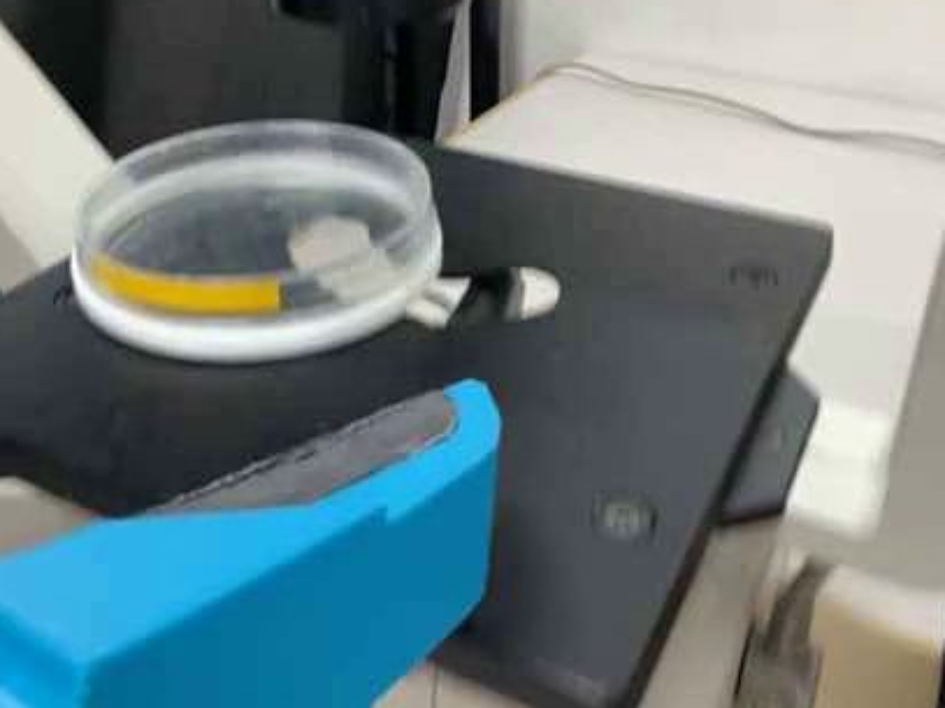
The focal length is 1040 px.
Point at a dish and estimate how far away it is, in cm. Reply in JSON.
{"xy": [254, 240], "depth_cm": 27.5}
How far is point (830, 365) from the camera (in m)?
0.550
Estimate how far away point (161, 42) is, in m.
0.838
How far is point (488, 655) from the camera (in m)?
0.179
